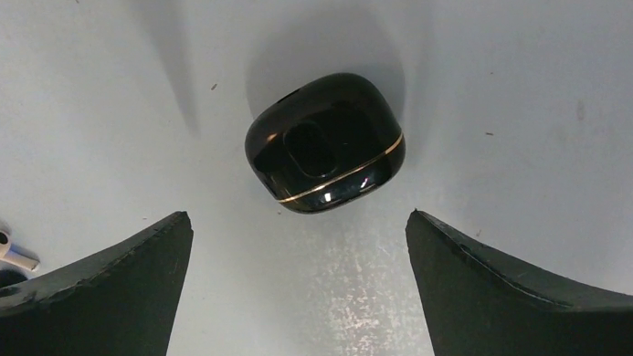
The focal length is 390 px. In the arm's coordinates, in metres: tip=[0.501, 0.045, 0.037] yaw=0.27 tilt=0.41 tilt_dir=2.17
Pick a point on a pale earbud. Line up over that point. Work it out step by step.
Pale earbud: pixel (0, 248)
Going straight down, the gripper lands at: (298, 218)
Offset right in the image ≈ -0.159 m
Offset up in the image ≈ -0.044 m
Image right, in the arm's axes = (cos(yaw), sin(yaw)) = (cos(0.27), sin(0.27)) = (0.964, 0.267)
Image up, in the arm's axes = (-sin(yaw), cos(yaw)) = (-0.267, 0.964)
Move = offset right * image right + offset up * image up = -0.159 * (0.964, 0.267) + (-0.044) * (-0.267, 0.964) = (-0.142, -0.085) m
New position = tip + move = (0.501, 0.045) + (-0.142, -0.085) = (0.359, -0.040) m
Length of the move = sqrt((-0.142)^2 + (-0.085)^2) = 0.165 m
Lined up before moving (within 0.02 m)? 0.165 >= 0.02, so no
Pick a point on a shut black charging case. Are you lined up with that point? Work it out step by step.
Shut black charging case: pixel (325, 142)
Going straight down, the gripper lands at: (298, 218)
Offset right in the image ≈ 0.009 m
Offset up in the image ≈ 0.032 m
Image right, in the arm's axes = (cos(yaw), sin(yaw)) = (cos(0.27), sin(0.27)) = (0.964, 0.267)
Image up, in the arm's axes = (-sin(yaw), cos(yaw)) = (-0.267, 0.964)
Move = offset right * image right + offset up * image up = 0.009 * (0.964, 0.267) + 0.032 * (-0.267, 0.964) = (0.000, 0.033) m
New position = tip + move = (0.501, 0.045) + (0.000, 0.033) = (0.501, 0.078) m
Length of the move = sqrt(0.000^2 + 0.033^2) = 0.033 m
Lined up (within 0.02 m)? 0.033 >= 0.02, so no
